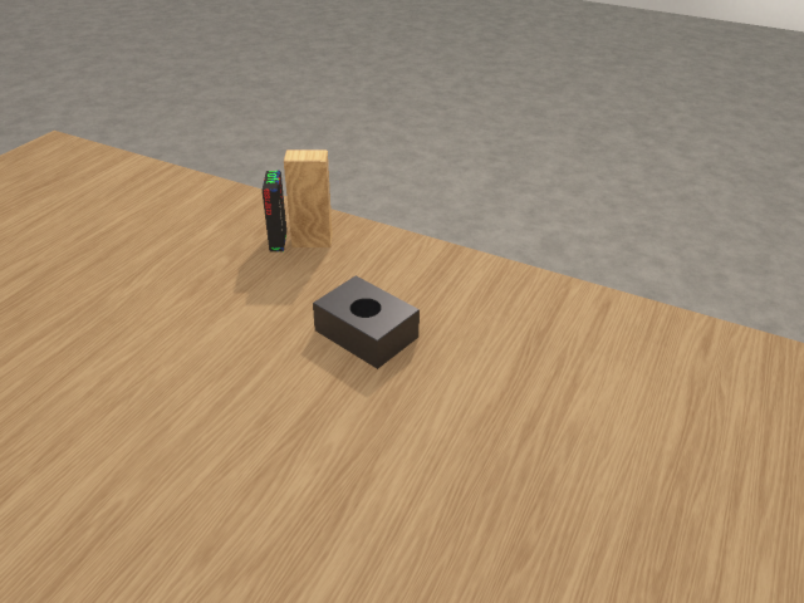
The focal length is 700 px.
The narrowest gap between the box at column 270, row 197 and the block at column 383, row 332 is 103 millimetres.
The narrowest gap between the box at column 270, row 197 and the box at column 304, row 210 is 7 millimetres.
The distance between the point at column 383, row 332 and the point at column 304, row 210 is 172 millimetres.
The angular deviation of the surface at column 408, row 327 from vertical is 1°.
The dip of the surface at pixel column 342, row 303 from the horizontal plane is 0°.
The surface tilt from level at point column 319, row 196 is 90°.
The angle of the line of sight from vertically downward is 52°.
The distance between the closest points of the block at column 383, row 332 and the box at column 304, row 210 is 87 millimetres.
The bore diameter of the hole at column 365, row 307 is 25 millimetres.
